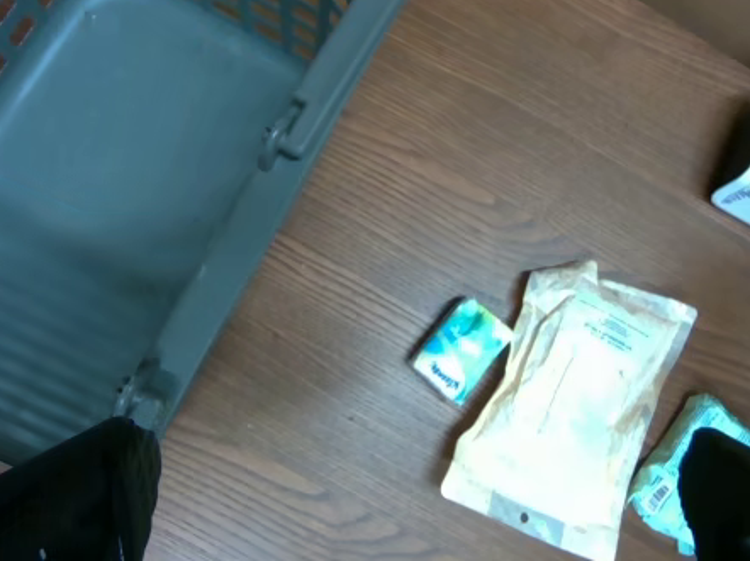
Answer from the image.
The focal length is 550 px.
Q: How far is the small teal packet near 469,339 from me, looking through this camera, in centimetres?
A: 44.0
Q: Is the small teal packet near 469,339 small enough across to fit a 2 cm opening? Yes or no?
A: No.
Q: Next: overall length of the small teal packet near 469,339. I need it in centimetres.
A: 7.3
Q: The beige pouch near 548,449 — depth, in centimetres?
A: 43.6
